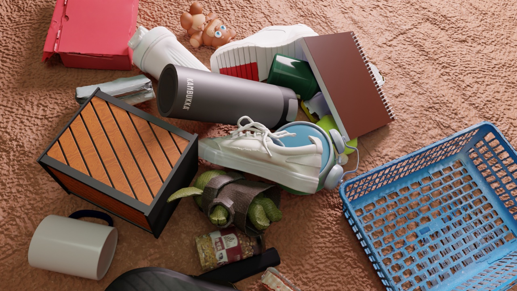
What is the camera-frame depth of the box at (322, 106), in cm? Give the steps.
Opposite edges: (305, 114), (379, 72)
Real size across the line of sight: about 18.3 cm
Size in pixels = sqrt((379 - 305)^2 + (114 - 72)^2) = 85 px
Focal length: about 370 px
Depth = focal length * real size / size in pixels = 370 * 18.3 / 85 = 79.7 cm
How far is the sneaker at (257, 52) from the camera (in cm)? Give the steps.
Opposite edges: (212, 72), (312, 28)
Real size across the line of sight: about 22.9 cm
Size in pixels = sqrt((312 - 212)^2 + (72 - 28)^2) = 109 px
Depth = focal length * real size / size in pixels = 370 * 22.9 / 109 = 77.7 cm
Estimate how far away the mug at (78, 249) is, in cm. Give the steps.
Opposite edges: (29, 245), (116, 244)
Real size across the line of sight: about 13.4 cm
Size in pixels = sqrt((116 - 29)^2 + (245 - 244)^2) = 87 px
Depth = focal length * real size / size in pixels = 370 * 13.4 / 87 = 57.0 cm
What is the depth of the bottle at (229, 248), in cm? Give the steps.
Opposite edges: (198, 255), (262, 237)
Real size across the line of sight: about 10.8 cm
Size in pixels = sqrt((262 - 198)^2 + (255 - 237)^2) = 66 px
Depth = focal length * real size / size in pixels = 370 * 10.8 / 66 = 60.5 cm
